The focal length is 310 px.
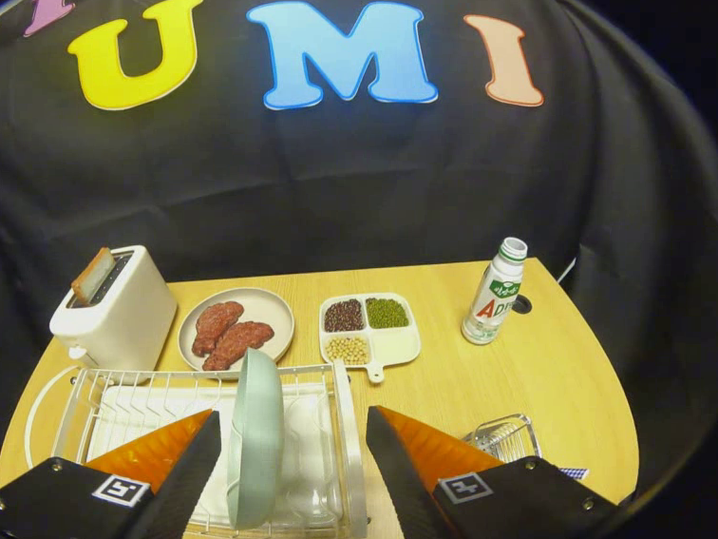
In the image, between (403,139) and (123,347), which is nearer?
(123,347)

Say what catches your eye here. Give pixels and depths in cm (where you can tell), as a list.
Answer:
- table (538, 383): 40.6 cm
- plate (255, 434)
- toaster (121, 317): 33.2 cm
- dish rack (348, 432): 23.7 cm
- basket (505, 434): 29.7 cm

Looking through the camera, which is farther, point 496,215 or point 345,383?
point 496,215

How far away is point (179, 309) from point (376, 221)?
0.469 meters

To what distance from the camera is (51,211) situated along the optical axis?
0.448 meters

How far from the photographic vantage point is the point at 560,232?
0.789 m

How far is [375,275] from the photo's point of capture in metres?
0.646

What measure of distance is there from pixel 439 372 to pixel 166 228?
0.629 meters

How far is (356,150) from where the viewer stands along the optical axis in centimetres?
58.7

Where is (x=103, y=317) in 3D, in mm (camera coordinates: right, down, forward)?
(-323, 65, 296)

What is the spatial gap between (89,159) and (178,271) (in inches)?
15.00

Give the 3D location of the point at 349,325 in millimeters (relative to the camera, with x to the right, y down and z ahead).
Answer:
(-13, 104, 498)

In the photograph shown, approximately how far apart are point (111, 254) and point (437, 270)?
25.06 inches

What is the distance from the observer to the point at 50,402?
0.934 feet

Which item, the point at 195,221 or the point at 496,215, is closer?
the point at 195,221

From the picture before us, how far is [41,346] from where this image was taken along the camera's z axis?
1.907 ft

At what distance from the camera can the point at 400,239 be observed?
2.388ft

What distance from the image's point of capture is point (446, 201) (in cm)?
68.6
